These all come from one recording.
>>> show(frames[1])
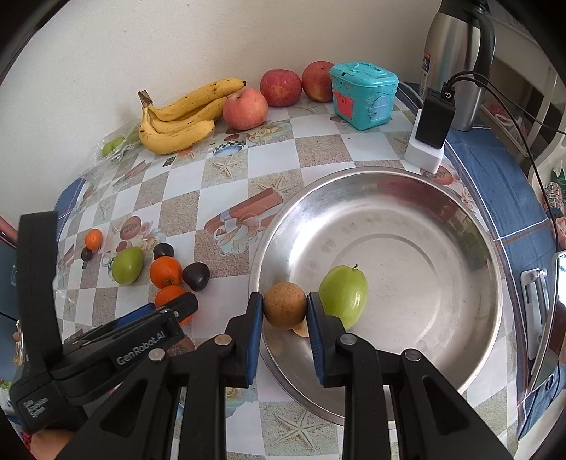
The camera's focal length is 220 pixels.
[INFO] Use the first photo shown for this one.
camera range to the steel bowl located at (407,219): 20.0 centimetres
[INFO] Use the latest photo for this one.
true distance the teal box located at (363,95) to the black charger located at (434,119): 9.6 centimetres
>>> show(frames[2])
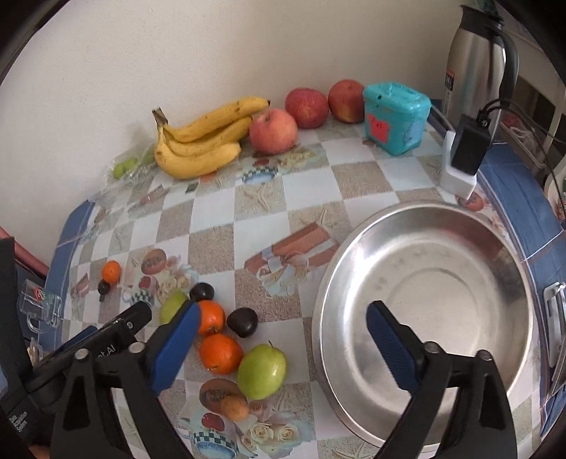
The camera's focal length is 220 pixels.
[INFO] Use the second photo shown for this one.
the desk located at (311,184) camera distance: 26.5 centimetres
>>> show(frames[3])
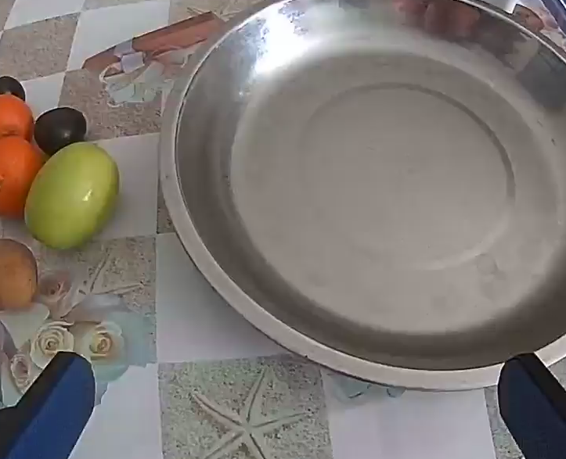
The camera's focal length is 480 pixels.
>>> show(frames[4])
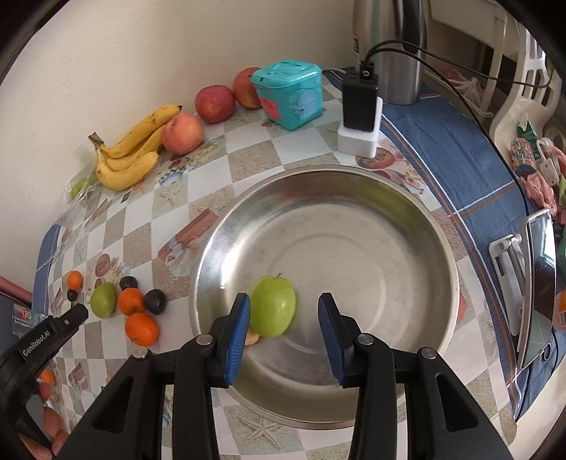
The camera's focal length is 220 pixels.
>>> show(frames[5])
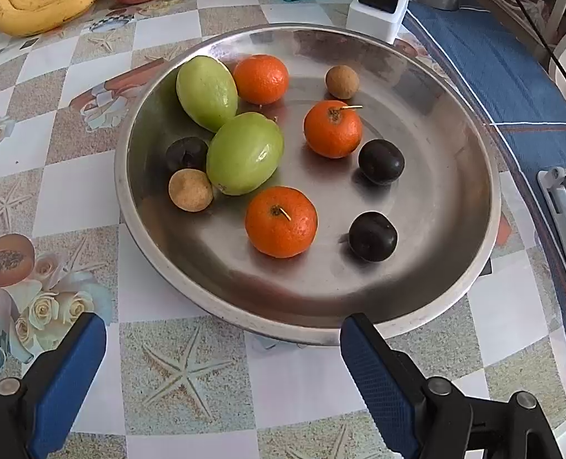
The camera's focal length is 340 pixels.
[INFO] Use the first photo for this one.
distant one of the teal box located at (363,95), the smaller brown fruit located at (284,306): the teal box
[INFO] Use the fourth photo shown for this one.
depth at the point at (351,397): 13.9 centimetres
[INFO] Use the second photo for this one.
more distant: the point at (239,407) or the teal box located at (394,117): the teal box located at (394,117)
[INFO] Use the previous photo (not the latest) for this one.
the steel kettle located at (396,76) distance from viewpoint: 23.8 centimetres
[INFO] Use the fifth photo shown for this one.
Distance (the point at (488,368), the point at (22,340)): 27.7 centimetres
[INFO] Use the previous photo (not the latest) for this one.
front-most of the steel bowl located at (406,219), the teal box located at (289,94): the steel bowl
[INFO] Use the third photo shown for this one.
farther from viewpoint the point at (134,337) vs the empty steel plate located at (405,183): the empty steel plate located at (405,183)
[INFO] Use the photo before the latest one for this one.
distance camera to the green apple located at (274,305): 16.0 centimetres
